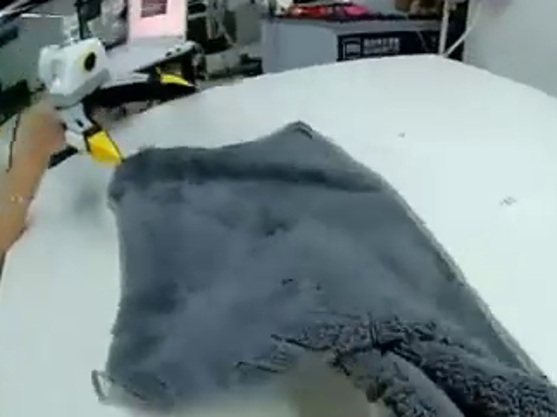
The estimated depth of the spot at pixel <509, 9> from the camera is 196.7 centimeters.
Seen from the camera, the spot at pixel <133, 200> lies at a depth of 42.9 centimeters.
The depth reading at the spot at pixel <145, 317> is 27.4 centimeters.
